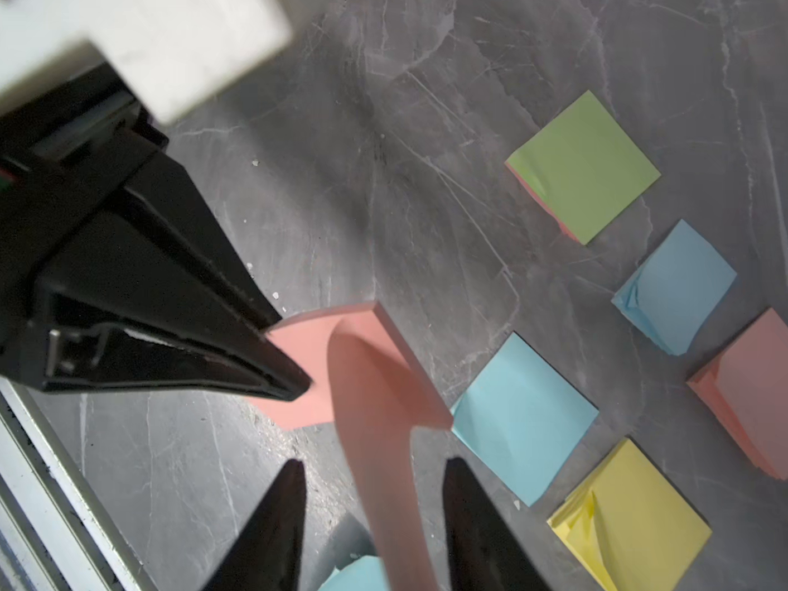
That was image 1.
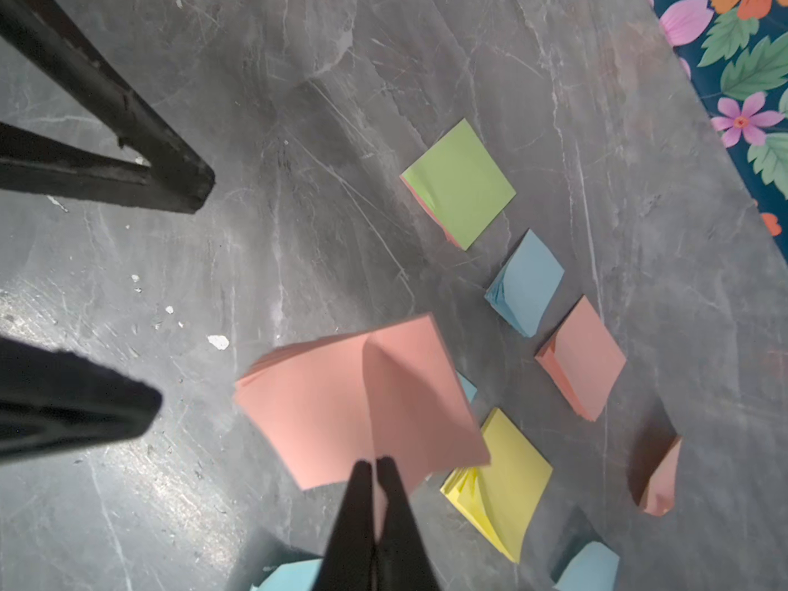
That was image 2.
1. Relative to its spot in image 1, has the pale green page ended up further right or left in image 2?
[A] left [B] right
A
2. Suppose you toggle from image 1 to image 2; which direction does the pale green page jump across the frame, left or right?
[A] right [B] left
B
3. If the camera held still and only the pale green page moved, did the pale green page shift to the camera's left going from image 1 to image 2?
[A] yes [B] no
A
